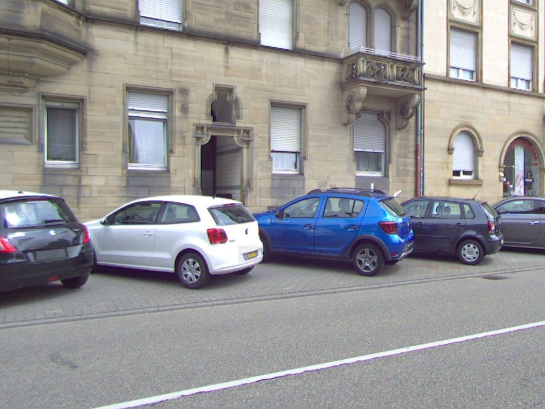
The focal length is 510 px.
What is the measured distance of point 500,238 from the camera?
1170cm

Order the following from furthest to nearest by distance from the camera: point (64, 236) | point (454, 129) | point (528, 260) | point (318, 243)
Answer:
point (454, 129), point (528, 260), point (318, 243), point (64, 236)

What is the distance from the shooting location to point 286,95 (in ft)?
51.3

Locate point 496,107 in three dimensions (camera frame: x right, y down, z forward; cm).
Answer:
(915, -378, 1977)

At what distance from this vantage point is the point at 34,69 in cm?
1254

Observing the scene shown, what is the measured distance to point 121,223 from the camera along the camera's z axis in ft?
30.3

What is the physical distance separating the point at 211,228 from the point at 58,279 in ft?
8.44

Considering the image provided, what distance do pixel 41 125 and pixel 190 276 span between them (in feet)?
23.1

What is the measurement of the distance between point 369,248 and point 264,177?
5.80 metres

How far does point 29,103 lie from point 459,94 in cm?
1466

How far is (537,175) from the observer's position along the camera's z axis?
21361mm

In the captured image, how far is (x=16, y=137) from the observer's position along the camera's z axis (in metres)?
12.7

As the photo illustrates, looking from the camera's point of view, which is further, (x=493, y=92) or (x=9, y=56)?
(x=493, y=92)

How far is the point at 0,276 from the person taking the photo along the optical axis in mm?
7016

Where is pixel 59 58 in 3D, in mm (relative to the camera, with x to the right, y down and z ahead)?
(-5143, -3420, 12729)

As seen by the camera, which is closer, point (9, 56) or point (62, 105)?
point (9, 56)

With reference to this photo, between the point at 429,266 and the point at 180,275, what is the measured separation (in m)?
5.17

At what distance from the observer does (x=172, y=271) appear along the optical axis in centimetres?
955

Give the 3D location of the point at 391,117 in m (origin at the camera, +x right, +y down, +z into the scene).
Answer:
(4.21, -2.93, 17.45)

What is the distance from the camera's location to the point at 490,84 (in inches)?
770

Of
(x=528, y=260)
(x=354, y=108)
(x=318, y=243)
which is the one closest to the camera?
(x=318, y=243)

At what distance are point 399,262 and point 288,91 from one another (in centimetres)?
703
